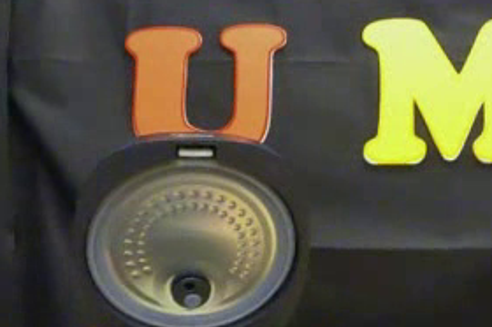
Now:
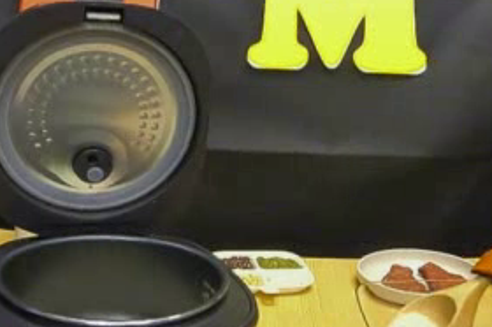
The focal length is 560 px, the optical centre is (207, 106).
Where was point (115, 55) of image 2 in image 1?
[207, 189]
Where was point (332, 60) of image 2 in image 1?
[451, 152]
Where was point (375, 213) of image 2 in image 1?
out of view
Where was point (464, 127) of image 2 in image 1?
out of view
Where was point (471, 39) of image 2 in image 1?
out of view
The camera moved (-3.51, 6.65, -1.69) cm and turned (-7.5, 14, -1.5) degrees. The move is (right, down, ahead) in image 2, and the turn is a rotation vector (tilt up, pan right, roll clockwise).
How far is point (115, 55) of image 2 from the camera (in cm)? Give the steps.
Same point in image 1: (207, 189)
Lens distortion: too large to triangulate
Estimated depth ≈ 50.9 cm
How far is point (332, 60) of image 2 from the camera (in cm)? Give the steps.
Same point in image 1: (451, 152)
Lens distortion: too large to triangulate
Estimated depth ≈ 103.9 cm
